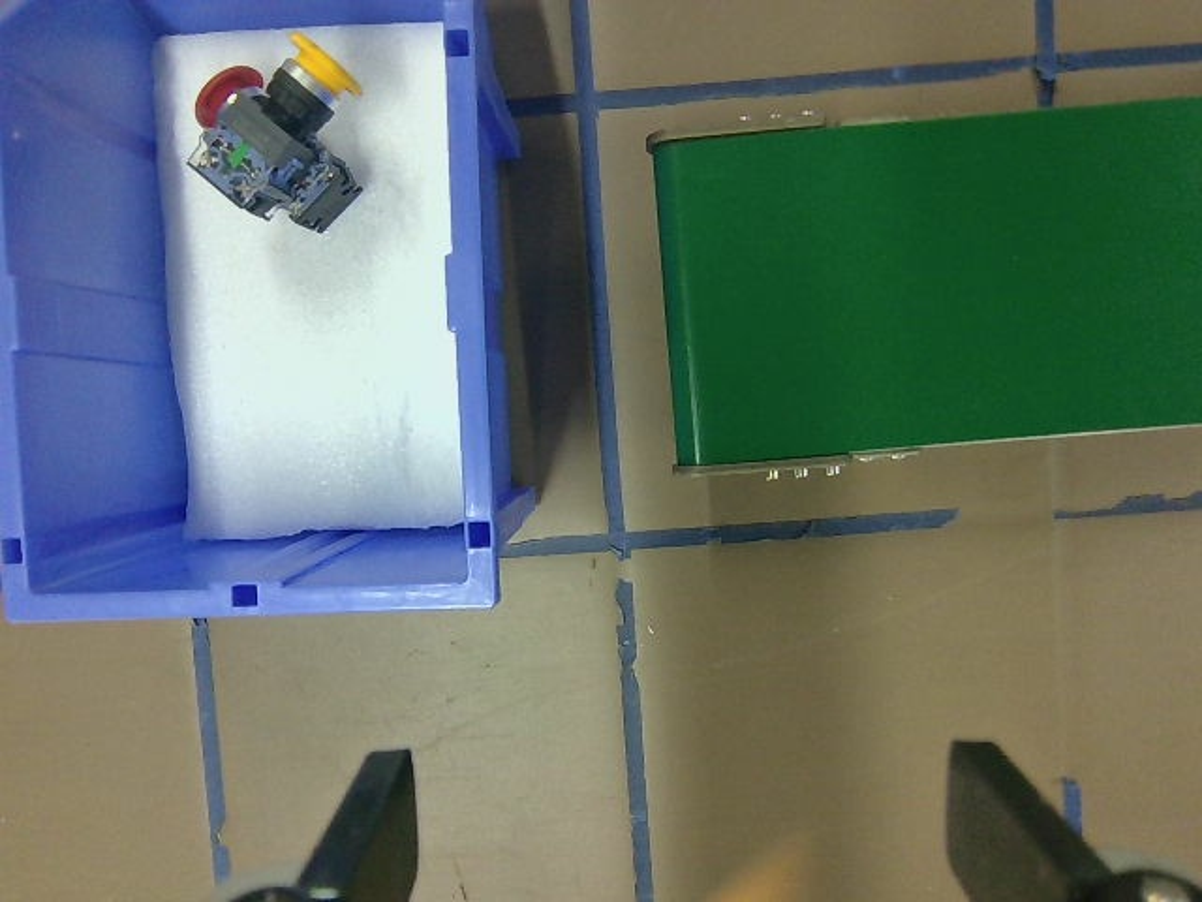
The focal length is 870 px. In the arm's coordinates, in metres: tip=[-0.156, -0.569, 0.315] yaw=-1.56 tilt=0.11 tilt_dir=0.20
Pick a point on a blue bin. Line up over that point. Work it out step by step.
Blue bin: at (94, 465)
Spot straight below the gripper: (646, 555)
Offset right in the image ≈ -0.249 m
Offset up in the image ≈ 0.056 m
Image right, in the arm's axes = (cos(yaw), sin(yaw)) = (cos(-1.56), sin(-1.56)) = (0.011, -1.000)
Image up, in the arm's axes = (-sin(yaw), cos(yaw)) = (1.000, 0.011)
Move = offset right × image right + offset up × image up = -0.249 × (0.011, -1.000) + 0.056 × (1.000, 0.011) = (0.053, 0.250) m
Target = tip + move = (-0.156, -0.569) + (0.053, 0.250) = (-0.103, -0.319) m
Length of the move = √(0.053² + 0.250²) = 0.256 m
Lined up to begin with (within 0.02 m)? 0.256 ≥ 0.02, so no
